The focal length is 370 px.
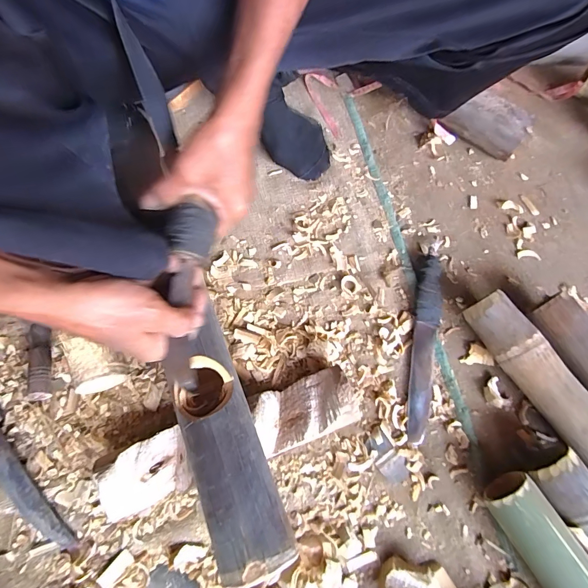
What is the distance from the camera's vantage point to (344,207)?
583mm

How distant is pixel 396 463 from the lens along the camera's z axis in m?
0.454

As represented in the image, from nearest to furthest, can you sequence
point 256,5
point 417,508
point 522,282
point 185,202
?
point 256,5 → point 185,202 → point 417,508 → point 522,282

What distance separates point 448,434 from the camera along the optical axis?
1.542ft

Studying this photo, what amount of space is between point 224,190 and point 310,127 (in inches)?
12.28

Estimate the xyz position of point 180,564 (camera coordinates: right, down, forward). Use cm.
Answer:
(-12.6, 30.1, 41.7)

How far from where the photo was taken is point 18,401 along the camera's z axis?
1.560 ft

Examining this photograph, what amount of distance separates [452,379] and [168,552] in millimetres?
400

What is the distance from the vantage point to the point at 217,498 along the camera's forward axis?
340 millimetres

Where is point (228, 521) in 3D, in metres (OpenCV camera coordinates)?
(-0.058, 0.201, 0.330)

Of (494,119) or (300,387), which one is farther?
(494,119)

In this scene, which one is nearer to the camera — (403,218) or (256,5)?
(256,5)

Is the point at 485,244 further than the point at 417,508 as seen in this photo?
Yes

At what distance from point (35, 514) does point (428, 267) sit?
57.4 centimetres

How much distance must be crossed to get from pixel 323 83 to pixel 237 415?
57.7 cm

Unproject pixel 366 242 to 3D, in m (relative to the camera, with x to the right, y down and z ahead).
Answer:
(0.110, -0.078, 0.567)

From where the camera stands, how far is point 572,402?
42.5cm

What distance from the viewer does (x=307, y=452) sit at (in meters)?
0.463

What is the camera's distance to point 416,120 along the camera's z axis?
64.4cm

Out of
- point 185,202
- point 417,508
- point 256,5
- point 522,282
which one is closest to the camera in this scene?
point 256,5

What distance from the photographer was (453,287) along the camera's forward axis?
544mm

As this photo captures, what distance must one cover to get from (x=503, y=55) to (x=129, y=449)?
1.861 ft

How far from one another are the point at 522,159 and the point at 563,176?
6.6 centimetres
